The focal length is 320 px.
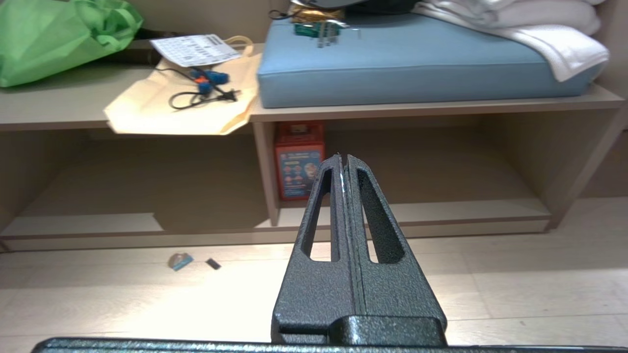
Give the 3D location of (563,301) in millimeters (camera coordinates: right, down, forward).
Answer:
(608, 303, 774)

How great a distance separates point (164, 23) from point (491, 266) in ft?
3.990

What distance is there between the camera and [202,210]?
37.18 inches

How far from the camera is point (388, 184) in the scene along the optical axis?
1.008m

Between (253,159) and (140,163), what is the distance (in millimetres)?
399

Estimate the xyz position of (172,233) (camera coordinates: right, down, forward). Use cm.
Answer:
(-40.1, 15.5, 88.7)

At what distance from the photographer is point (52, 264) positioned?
2.897 ft

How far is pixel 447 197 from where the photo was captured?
3.147 ft

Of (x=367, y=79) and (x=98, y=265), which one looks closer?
(x=367, y=79)

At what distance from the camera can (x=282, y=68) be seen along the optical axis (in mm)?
642

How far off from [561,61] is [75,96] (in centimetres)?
107.6

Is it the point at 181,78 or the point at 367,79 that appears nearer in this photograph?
the point at 367,79

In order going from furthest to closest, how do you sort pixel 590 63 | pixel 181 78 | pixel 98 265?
pixel 98 265 → pixel 181 78 → pixel 590 63

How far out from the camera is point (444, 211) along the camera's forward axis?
3.014 feet

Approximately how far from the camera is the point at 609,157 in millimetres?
1188

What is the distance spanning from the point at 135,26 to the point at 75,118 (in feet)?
1.256

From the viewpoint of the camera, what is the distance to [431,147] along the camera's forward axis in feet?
3.769

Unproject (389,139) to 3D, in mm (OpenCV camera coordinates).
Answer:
(274, -144, 1191)

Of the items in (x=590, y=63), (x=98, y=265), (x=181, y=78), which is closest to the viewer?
(x=590, y=63)

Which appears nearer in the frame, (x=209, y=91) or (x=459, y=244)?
(x=209, y=91)

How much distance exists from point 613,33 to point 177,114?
0.957 metres

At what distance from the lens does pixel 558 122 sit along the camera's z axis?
0.855m

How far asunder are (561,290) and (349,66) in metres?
0.769
